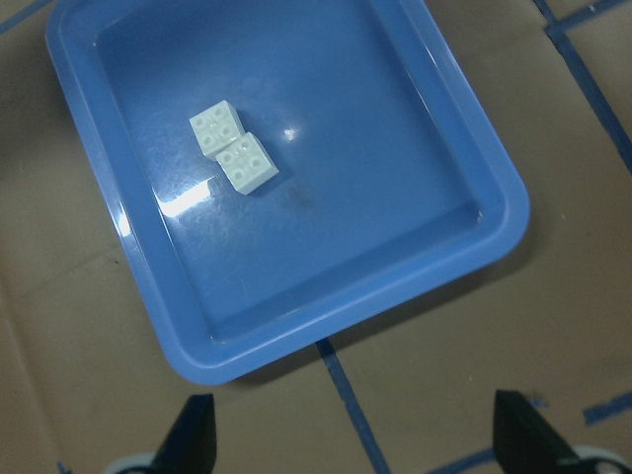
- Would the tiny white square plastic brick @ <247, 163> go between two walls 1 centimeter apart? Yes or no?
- no
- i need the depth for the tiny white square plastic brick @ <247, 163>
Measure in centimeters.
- 33.2 centimeters
